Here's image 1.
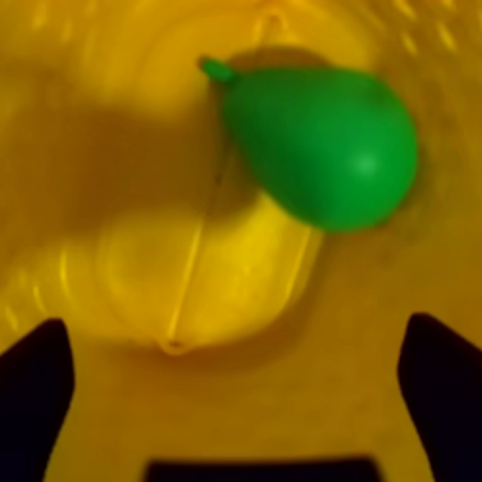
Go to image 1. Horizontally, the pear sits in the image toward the right.
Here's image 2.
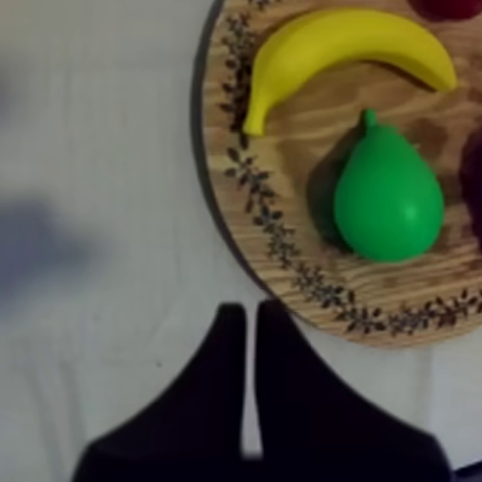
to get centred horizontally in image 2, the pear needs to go left.
